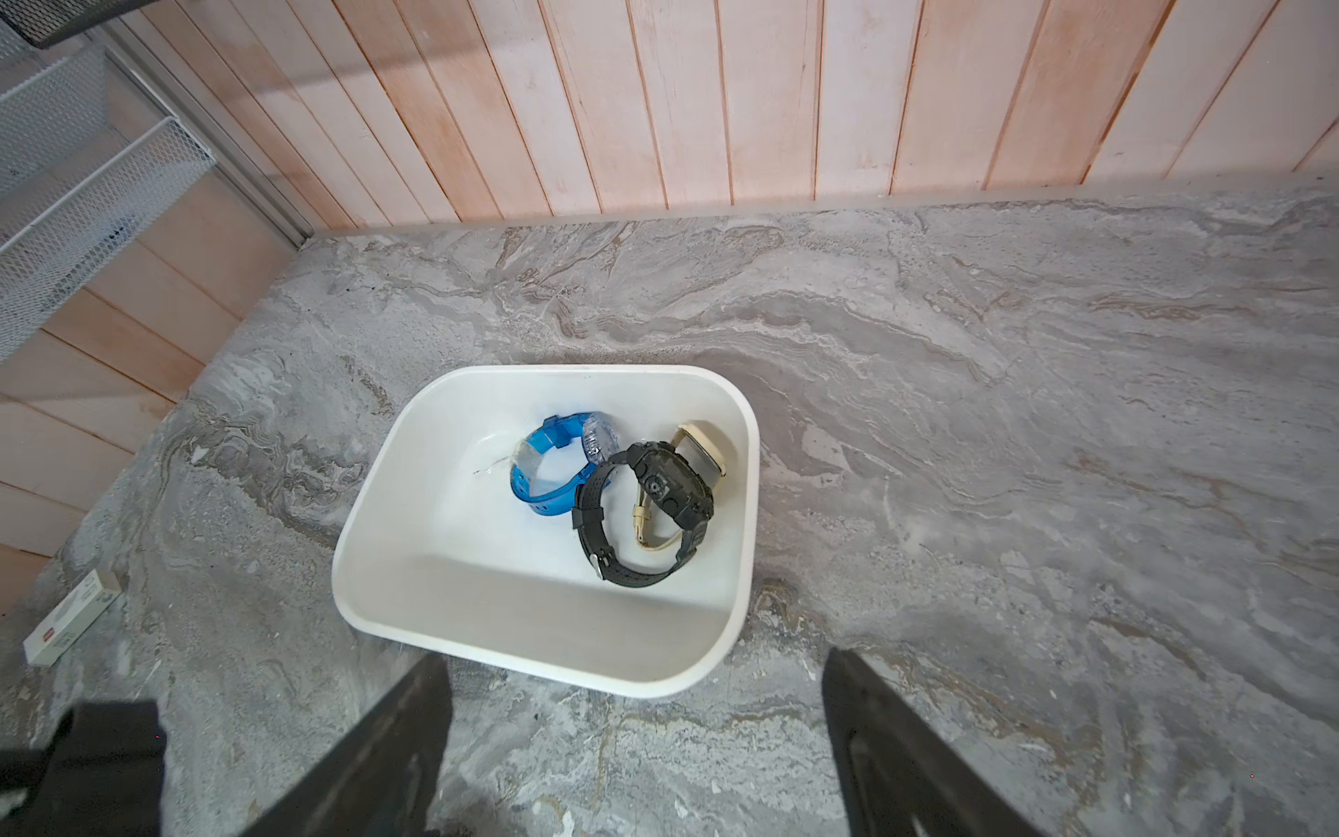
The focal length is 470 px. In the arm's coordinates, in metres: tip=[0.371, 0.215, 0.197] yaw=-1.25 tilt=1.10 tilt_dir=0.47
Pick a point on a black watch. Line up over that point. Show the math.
Black watch: at (676, 489)
Going straight down, the gripper lands at: (744, 734)
Offset right in the picture ~ -0.017 m
Offset up in the picture ~ 0.099 m
Picture right, in the arm's axes = (cos(yaw), sin(yaw)) = (cos(-1.25), sin(-1.25)) = (0.315, -0.949)
Picture up, in the arm's axes = (-sin(yaw), cos(yaw)) = (0.949, 0.315)
Move = offset right * picture right + offset up * picture up = -0.017 * (0.315, -0.949) + 0.099 * (0.949, 0.315) = (0.089, 0.047) m
Goal = tip + move = (0.371, 0.215) + (0.089, 0.047) = (0.460, 0.262) m
Distance to move = sqrt(0.089**2 + 0.047**2) = 0.101 m
Already lined up (within 0.02 m)? 0.101 >= 0.02, so no
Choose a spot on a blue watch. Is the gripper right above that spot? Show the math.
Blue watch: at (560, 431)
Going straight down, the gripper lands at: (744, 734)
Offset right in the picture ~ -0.109 m
Offset up in the picture ~ 0.173 m
Picture right, in the arm's axes = (cos(yaw), sin(yaw)) = (cos(-1.25), sin(-1.25)) = (0.315, -0.949)
Picture up, in the arm's axes = (-sin(yaw), cos(yaw)) = (0.949, 0.315)
Move = offset right * picture right + offset up * picture up = -0.109 * (0.315, -0.949) + 0.173 * (0.949, 0.315) = (0.130, 0.158) m
Goal = tip + move = (0.371, 0.215) + (0.130, 0.158) = (0.501, 0.373) m
Distance to move = sqrt(0.130**2 + 0.158**2) = 0.205 m
Lined up (within 0.02 m)? 0.205 >= 0.02, so no
